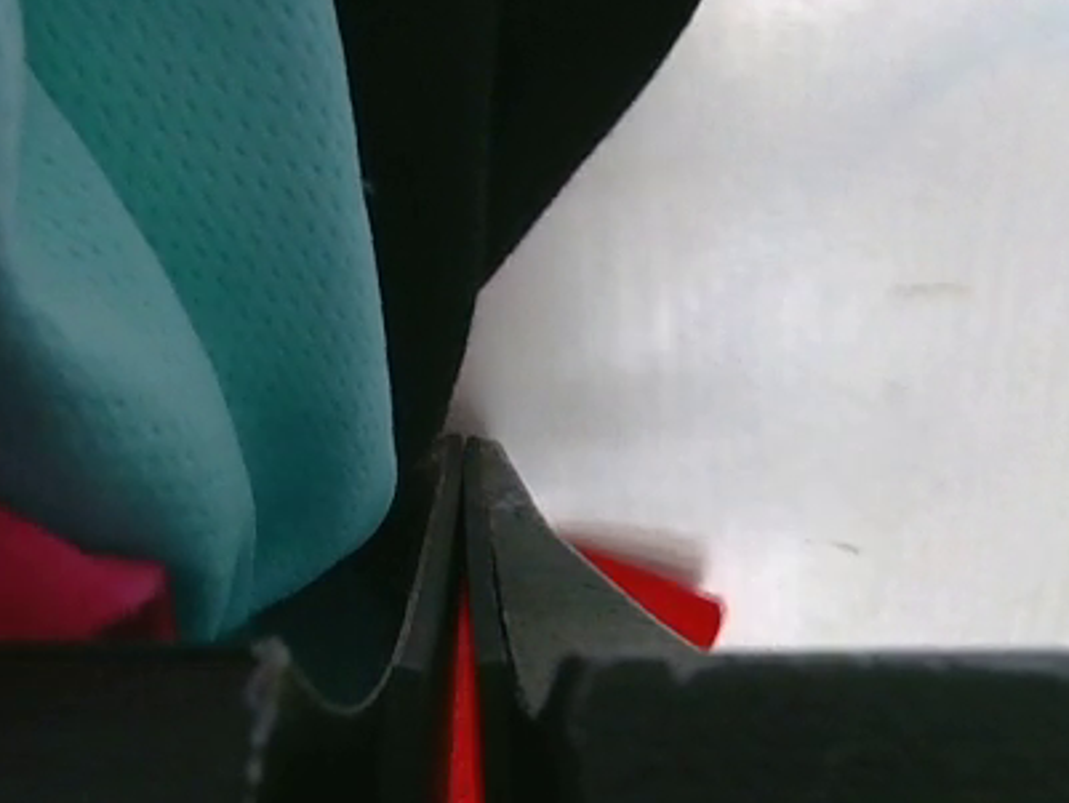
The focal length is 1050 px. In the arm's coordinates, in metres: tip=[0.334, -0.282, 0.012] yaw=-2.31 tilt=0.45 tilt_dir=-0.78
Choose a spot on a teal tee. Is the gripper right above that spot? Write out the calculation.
Teal tee: at (118, 220)
Where the gripper would land: (458, 462)
Offset right in the image ≈ -0.032 m
Offset up in the image ≈ 0.048 m
Image right, in the arm's axes = (cos(yaw), sin(yaw)) = (cos(-2.31), sin(-2.31)) = (-0.674, -0.739)
Image up, in the arm's axes = (-sin(yaw), cos(yaw)) = (0.739, -0.674)
Move = offset right * image right + offset up * image up = -0.032 * (-0.674, -0.739) + 0.048 * (0.739, -0.674) = (0.057, -0.009) m
Goal = tip + move = (0.334, -0.282) + (0.057, -0.009) = (0.391, -0.291) m
Length of the move = sqrt(0.057^2 + (-0.009)^2) = 0.058 m
Lined up (within 0.02 m)? 0.058 >= 0.02, so no
